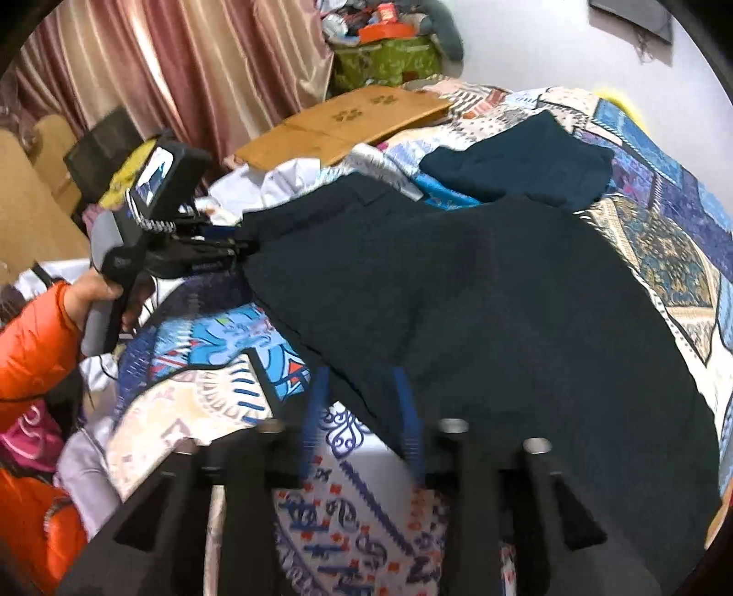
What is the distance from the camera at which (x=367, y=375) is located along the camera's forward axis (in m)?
0.135

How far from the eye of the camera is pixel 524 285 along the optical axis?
149 mm

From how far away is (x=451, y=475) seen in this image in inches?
2.46

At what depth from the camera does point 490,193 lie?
31.2cm

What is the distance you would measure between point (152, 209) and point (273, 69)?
60.80 inches

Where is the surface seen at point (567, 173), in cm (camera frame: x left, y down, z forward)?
(-29.5, -18.6, 28.5)

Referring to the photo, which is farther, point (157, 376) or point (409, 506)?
point (157, 376)

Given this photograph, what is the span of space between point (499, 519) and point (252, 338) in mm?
185

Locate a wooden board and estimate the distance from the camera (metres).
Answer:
[343, 123], 0.575 metres

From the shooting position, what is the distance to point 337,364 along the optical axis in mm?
146

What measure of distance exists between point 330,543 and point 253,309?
21.2 cm

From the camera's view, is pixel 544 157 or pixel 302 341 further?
pixel 544 157

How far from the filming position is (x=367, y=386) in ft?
0.429

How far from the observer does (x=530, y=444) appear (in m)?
0.065

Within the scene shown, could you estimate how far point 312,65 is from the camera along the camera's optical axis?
1170 millimetres

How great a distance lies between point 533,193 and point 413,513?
1.085ft

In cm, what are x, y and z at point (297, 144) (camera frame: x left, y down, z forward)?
(13.8, -36.6, 56.0)

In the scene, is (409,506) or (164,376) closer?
(409,506)
